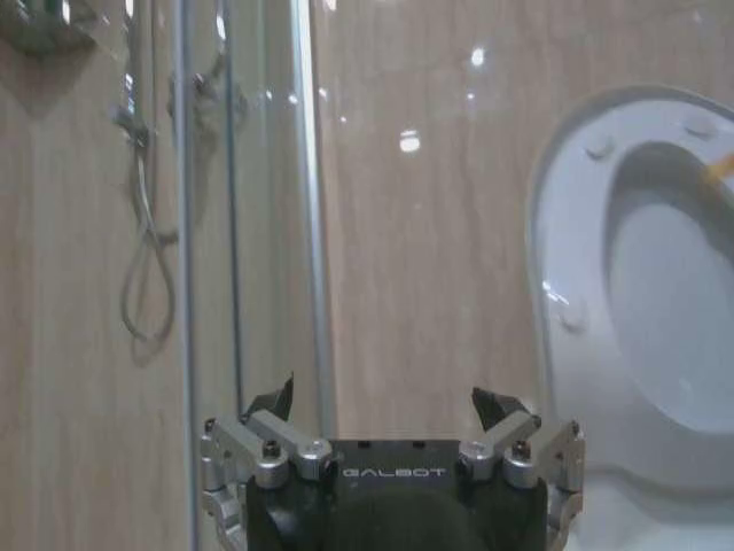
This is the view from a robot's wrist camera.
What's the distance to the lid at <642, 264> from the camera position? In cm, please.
It's roughly 56.1cm from the lens.
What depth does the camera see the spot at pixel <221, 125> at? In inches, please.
21.9in from the camera.
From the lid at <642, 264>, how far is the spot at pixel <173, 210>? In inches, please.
Around 40.6in.
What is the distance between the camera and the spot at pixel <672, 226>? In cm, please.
56.3cm.
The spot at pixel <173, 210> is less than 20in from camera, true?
no
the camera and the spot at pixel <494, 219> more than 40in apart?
no
